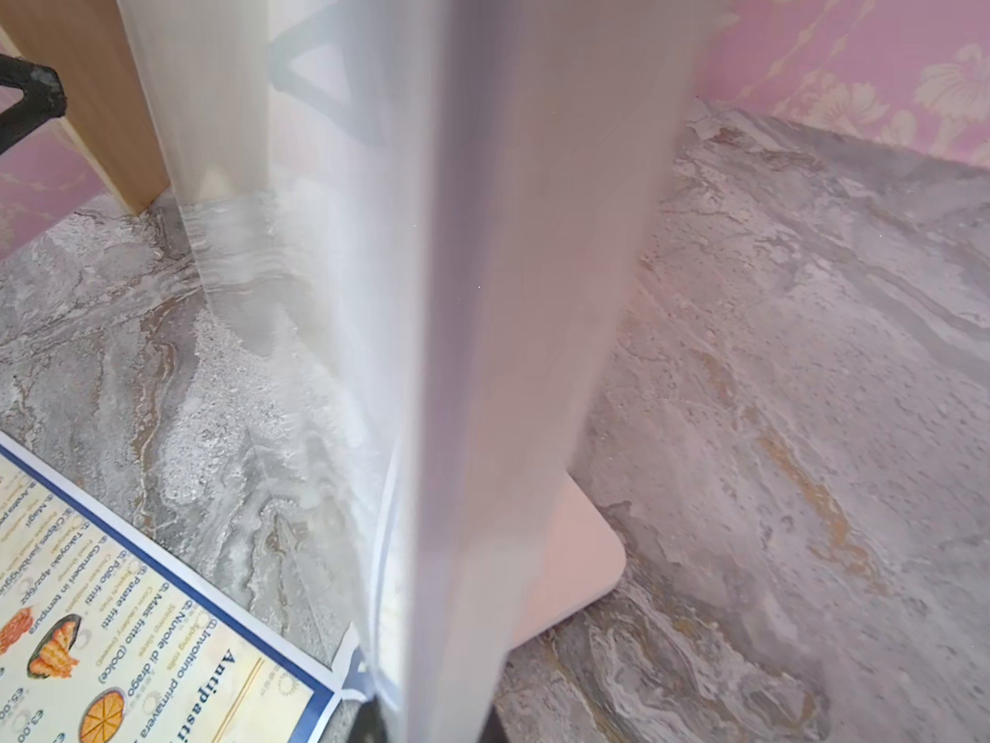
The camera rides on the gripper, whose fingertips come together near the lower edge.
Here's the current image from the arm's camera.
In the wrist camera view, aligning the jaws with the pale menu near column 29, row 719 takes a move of 18.4 centimeters to the left and 14.4 centimeters down.
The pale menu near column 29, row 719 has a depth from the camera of 24.9 centimeters.
